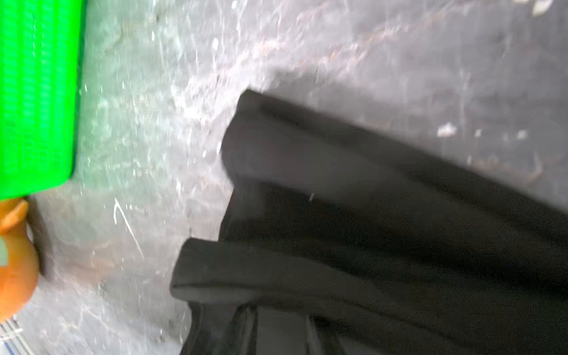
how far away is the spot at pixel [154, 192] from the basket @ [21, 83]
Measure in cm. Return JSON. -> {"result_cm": 14.8}
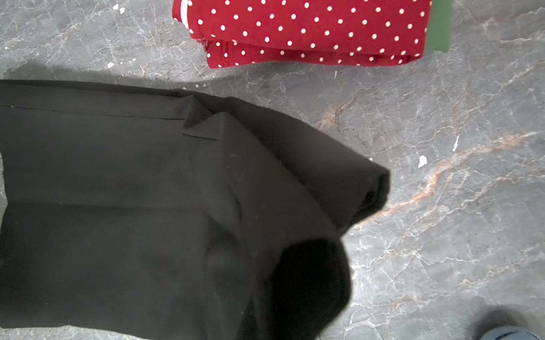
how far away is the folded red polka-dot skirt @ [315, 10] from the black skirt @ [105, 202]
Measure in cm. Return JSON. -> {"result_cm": 26.5}
